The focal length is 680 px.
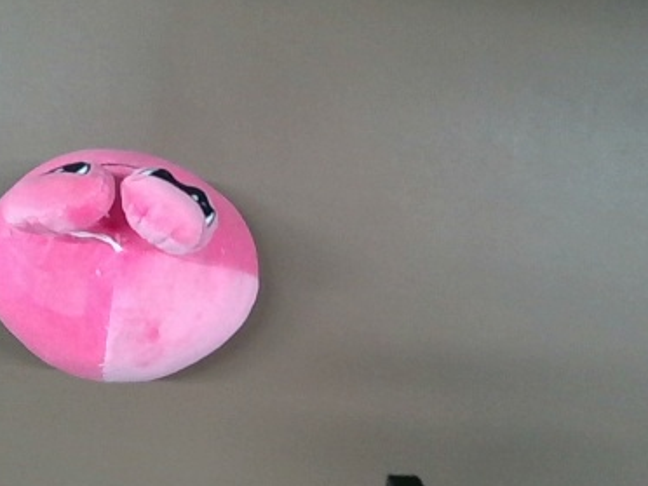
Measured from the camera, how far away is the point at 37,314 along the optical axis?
39.6cm

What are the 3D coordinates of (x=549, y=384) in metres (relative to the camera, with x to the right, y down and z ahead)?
(0.187, 0.118, 0.590)

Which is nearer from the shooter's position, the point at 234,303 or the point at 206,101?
the point at 234,303

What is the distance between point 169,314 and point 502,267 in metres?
0.29

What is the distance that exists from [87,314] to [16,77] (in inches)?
8.74

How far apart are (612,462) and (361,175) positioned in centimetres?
32.9

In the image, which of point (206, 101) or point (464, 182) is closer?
point (206, 101)

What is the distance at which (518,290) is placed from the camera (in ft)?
1.90

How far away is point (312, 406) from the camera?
55.6 cm

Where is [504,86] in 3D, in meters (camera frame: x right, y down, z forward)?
(0.143, -0.126, 0.563)

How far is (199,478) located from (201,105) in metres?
0.30

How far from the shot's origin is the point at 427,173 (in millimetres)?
557

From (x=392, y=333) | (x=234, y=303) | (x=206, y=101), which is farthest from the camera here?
(x=392, y=333)

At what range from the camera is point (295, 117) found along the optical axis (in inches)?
21.04

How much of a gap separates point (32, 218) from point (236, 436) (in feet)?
0.93

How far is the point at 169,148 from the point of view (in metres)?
0.52

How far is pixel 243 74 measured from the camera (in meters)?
0.53

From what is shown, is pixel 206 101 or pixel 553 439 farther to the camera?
pixel 553 439

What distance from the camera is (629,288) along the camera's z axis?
1.953 feet

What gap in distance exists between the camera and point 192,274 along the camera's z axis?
40.8 cm

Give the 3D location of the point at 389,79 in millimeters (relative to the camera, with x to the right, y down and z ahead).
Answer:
(50, -130, 545)

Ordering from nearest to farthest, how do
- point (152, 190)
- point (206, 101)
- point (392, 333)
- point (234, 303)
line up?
point (152, 190), point (234, 303), point (206, 101), point (392, 333)

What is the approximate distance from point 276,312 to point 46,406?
0.657ft
